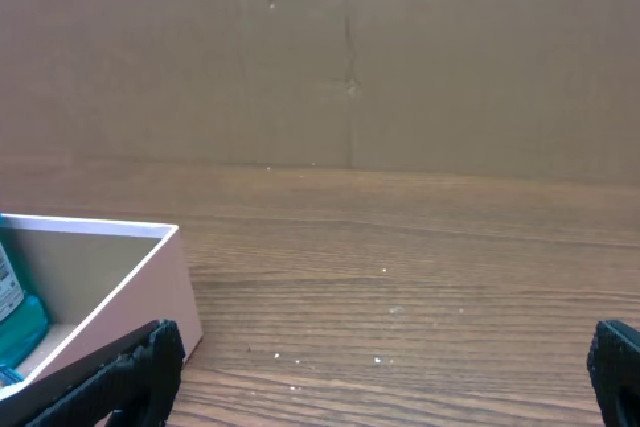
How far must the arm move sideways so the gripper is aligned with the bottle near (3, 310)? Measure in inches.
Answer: I'd say 10.3 in to the left.
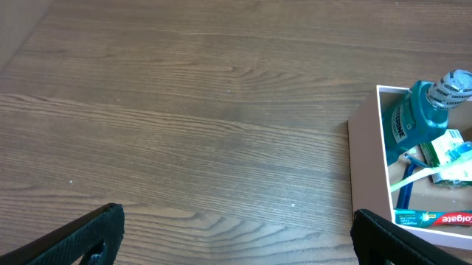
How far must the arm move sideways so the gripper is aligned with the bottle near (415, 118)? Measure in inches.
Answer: I'd say 8.4 in to the right.
